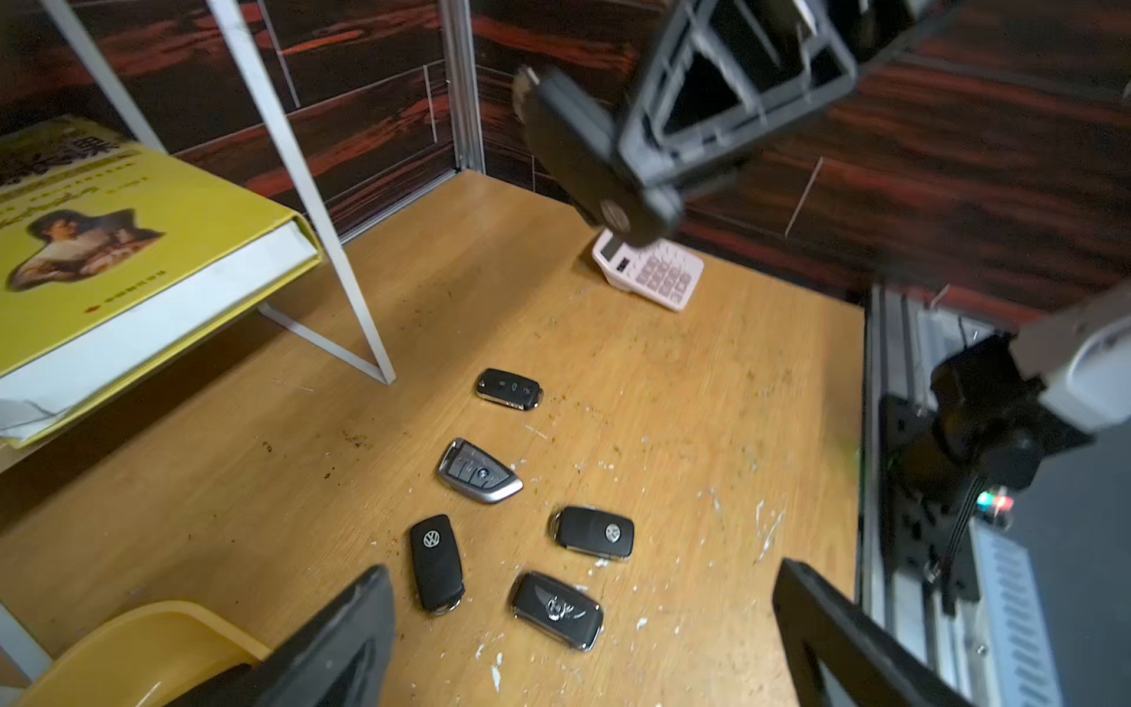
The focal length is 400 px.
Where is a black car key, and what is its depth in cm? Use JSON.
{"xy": [437, 568], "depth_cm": 30.3}
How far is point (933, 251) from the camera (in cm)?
52.7
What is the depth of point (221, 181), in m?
0.270
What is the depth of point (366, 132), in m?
0.585
